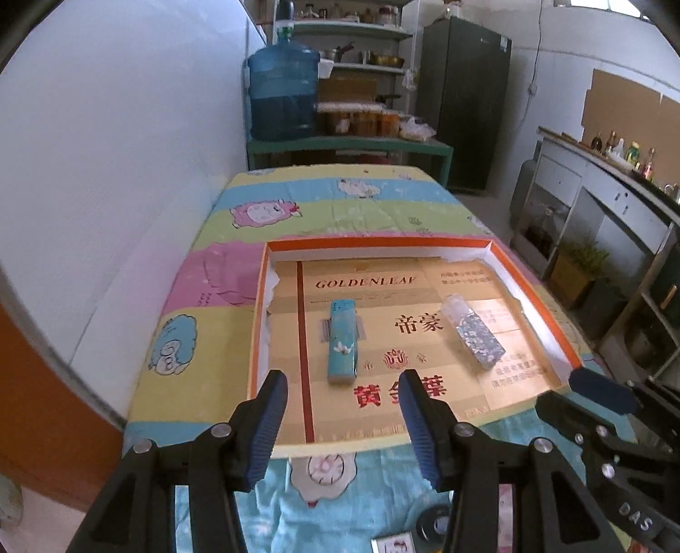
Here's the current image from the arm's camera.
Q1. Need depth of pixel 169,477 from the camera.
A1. Approximately 5.5 cm

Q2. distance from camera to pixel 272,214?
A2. Approximately 44.0 cm

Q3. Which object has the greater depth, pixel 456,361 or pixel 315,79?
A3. Pixel 315,79

